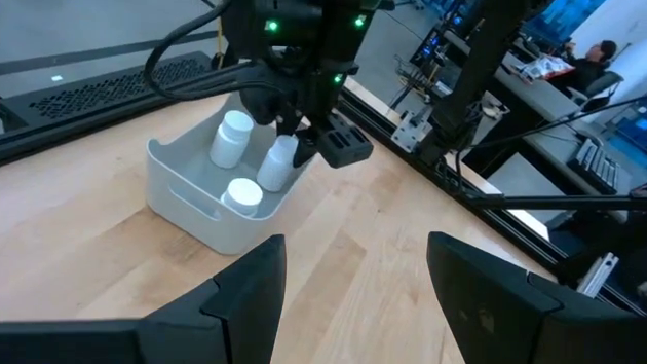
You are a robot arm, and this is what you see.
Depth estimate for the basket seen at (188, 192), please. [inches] Approximately 12.3in.
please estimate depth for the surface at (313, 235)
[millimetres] Around 438mm.
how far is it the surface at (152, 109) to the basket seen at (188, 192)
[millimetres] Somewhere around 199mm.
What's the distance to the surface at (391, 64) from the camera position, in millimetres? Looks like 3421mm.
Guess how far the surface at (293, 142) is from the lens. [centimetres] 42.2cm.
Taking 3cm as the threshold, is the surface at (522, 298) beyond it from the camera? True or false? true
